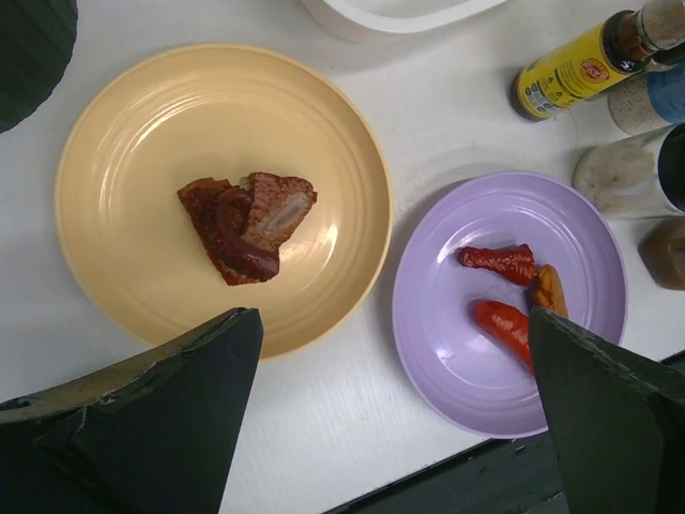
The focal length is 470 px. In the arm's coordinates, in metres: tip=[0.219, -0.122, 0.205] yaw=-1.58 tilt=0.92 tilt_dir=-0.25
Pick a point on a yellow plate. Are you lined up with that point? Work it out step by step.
Yellow plate: at (218, 111)
Going straight down, the gripper lands at: (316, 288)
Error right in the picture ~ -0.065 m
Error up in the picture ~ 0.116 m
Picture right, in the arm's axes = (cos(yaw), sin(yaw)) = (cos(-1.58), sin(-1.58)) = (-0.009, -1.000)
Picture up, in the arm's axes = (-sin(yaw), cos(yaw)) = (1.000, -0.009)
Move = error right * picture right + error up * picture up = -0.065 * (-0.009, -1.000) + 0.116 * (1.000, -0.009) = (0.117, 0.064) m
Target = tip + move = (0.219, -0.122) + (0.117, 0.064) = (0.336, -0.058) m
Length of the move = sqrt(0.117**2 + 0.064**2) = 0.133 m
Lined up (within 0.02 m)? 0.133 >= 0.02, so no
